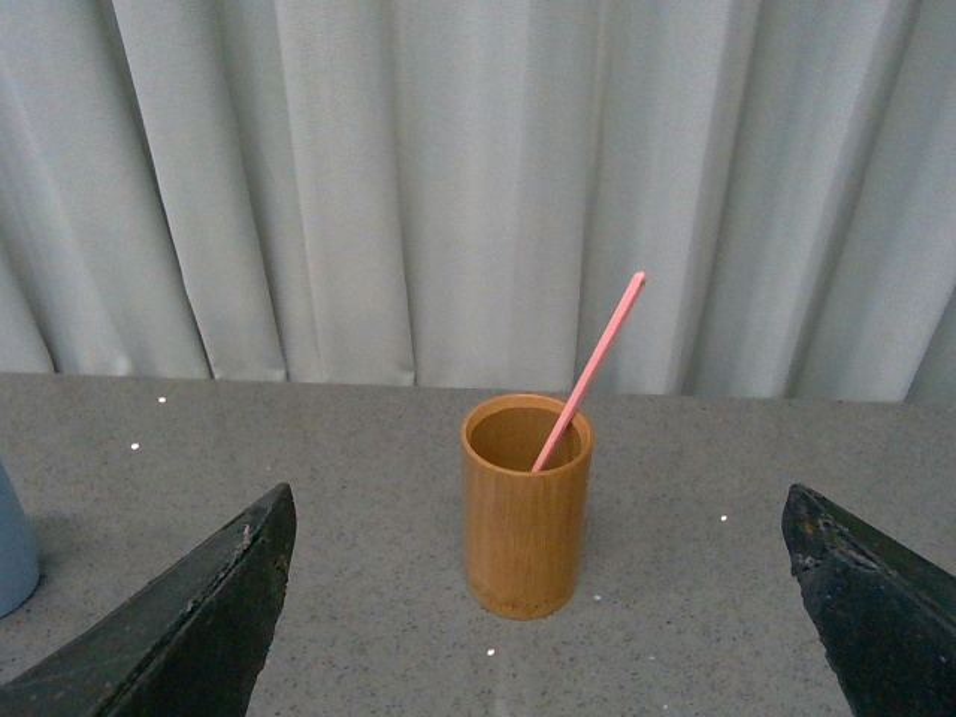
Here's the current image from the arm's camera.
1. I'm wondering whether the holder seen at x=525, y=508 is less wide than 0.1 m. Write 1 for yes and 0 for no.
1
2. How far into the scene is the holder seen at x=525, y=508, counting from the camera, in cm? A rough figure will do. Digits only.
34
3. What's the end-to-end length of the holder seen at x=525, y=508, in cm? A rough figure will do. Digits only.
15
